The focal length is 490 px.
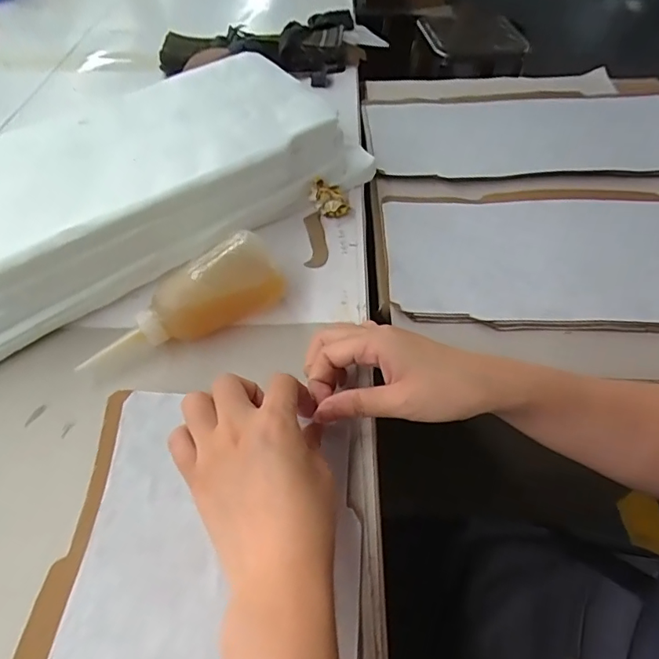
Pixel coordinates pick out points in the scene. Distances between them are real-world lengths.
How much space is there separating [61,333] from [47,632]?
0.22 meters

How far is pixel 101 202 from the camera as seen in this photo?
16.27 inches

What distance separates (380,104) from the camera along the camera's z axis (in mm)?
677

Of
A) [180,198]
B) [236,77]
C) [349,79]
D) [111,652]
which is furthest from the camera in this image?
[349,79]

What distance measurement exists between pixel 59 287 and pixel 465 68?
4.846 ft

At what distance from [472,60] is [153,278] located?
1403mm

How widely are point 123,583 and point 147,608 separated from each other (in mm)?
23

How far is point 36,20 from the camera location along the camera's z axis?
1.01 m

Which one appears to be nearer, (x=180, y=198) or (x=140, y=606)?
(x=140, y=606)

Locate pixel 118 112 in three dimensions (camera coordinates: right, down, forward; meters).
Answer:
(-0.198, -0.203, 0.462)

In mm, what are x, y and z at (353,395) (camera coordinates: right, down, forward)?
(16, 44, 329)

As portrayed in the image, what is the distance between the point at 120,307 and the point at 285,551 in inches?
11.48

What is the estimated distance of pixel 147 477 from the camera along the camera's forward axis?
33.9cm

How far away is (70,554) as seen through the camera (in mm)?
316

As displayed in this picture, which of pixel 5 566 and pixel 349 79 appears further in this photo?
pixel 349 79

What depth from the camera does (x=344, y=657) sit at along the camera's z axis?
0.28 meters

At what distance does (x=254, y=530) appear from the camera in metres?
0.24

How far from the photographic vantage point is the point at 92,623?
0.953ft

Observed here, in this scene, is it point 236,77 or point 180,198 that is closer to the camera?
point 180,198

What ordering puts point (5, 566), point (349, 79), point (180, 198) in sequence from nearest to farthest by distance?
point (5, 566) → point (180, 198) → point (349, 79)

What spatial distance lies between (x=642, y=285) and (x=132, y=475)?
474mm

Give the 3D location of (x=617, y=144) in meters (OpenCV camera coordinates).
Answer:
(0.428, -0.275, 0.736)

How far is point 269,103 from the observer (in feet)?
1.58
